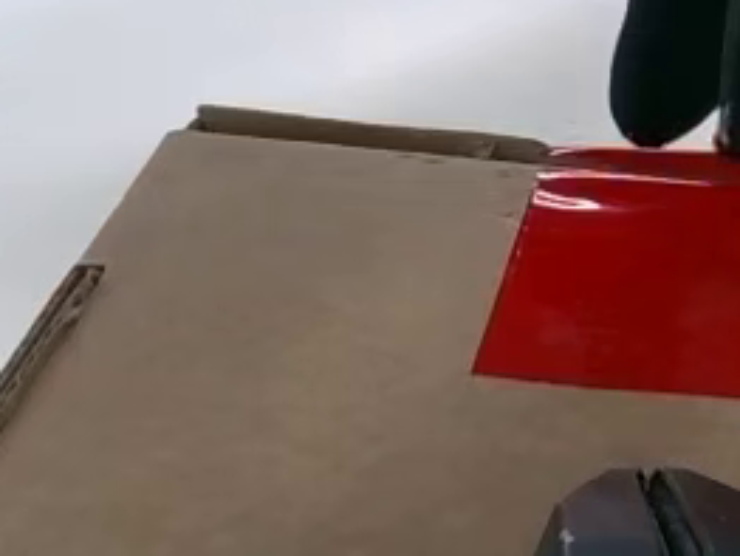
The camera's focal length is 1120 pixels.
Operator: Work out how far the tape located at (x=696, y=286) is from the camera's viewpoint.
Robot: approx. 12.2 centimeters
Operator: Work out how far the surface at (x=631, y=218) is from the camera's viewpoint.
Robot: approx. 13.1 centimeters
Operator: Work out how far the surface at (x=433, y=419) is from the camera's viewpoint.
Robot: approx. 11.5 centimeters
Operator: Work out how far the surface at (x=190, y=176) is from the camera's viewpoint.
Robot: approx. 15.7 centimeters
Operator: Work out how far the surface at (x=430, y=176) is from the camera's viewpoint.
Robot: approx. 14.5 centimeters
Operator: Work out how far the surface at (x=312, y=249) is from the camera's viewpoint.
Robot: approx. 14.0 centimeters
